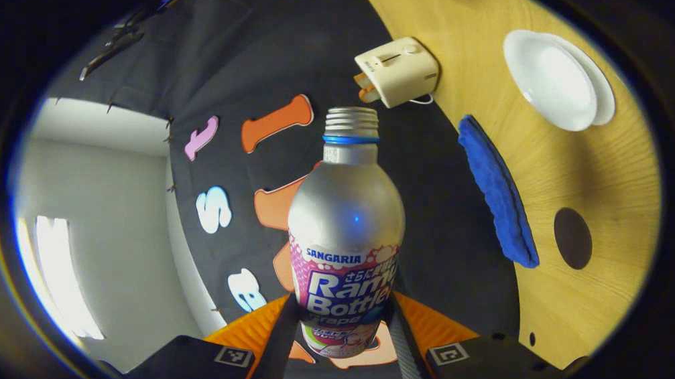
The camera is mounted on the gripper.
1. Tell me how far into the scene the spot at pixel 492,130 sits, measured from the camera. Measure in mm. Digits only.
278
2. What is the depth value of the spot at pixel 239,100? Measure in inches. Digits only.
28.5
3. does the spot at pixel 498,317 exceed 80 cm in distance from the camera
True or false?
false
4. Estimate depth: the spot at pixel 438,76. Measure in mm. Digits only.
364
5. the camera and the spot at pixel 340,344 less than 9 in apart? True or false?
true
